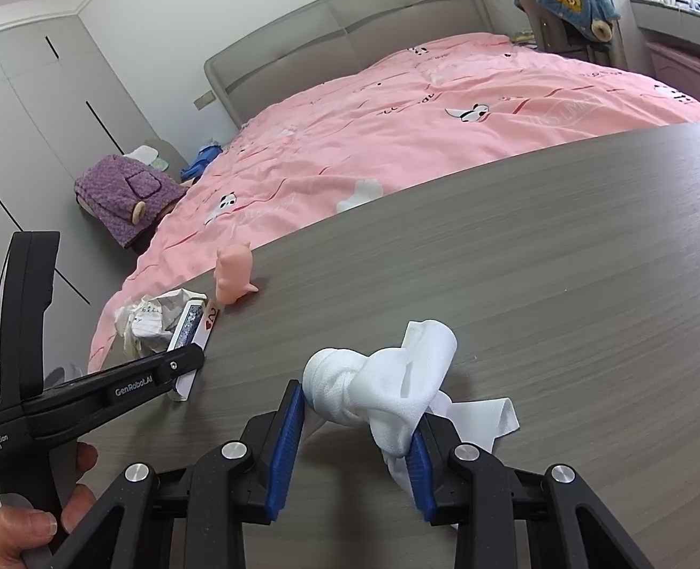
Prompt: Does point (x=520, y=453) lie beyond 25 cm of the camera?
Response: No.

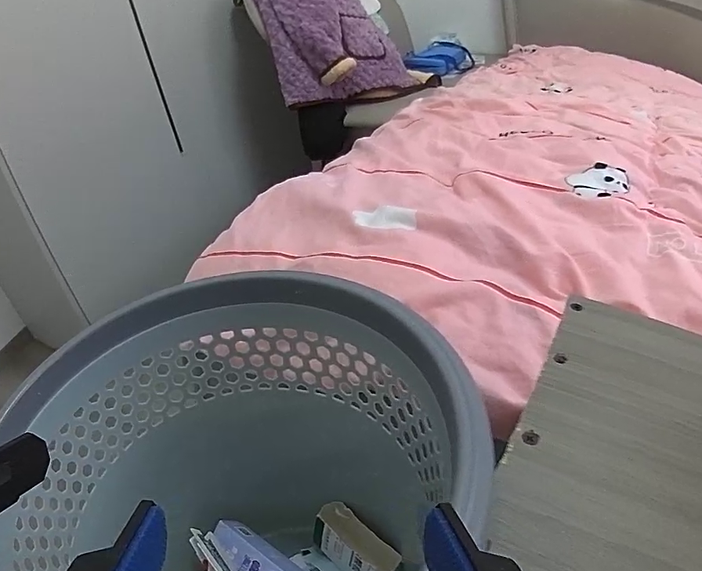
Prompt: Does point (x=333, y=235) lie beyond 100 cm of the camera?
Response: No.

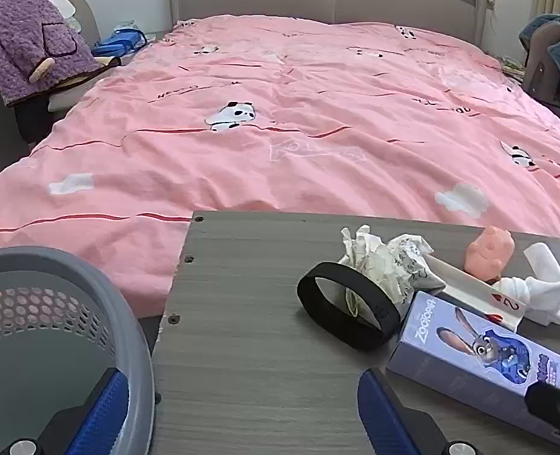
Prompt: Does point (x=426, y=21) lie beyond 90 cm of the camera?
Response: Yes.

